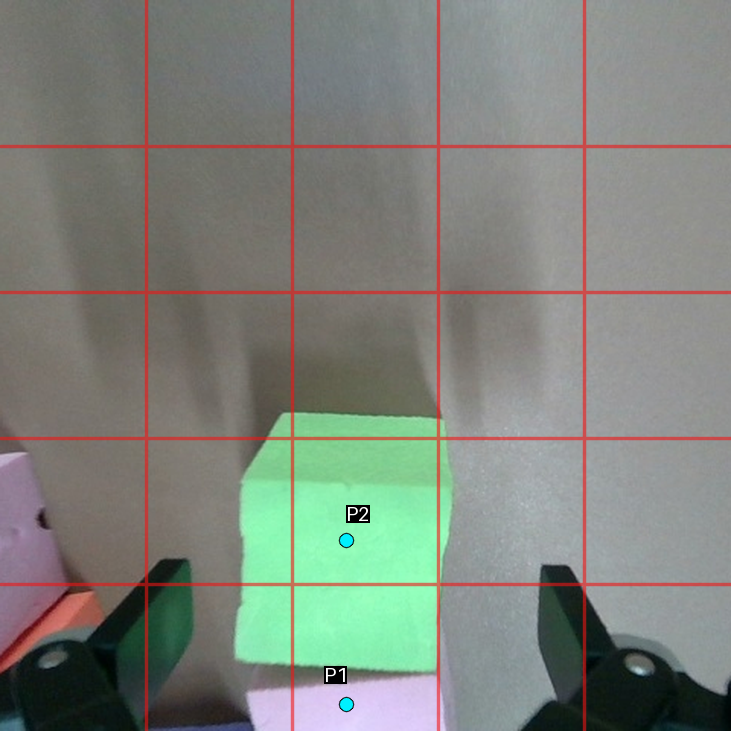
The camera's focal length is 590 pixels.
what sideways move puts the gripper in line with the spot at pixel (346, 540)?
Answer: left: 0.5 cm
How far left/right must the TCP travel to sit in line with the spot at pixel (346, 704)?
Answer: left: 0.6 cm
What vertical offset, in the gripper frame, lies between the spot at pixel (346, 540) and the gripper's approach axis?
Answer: up: 1.9 cm
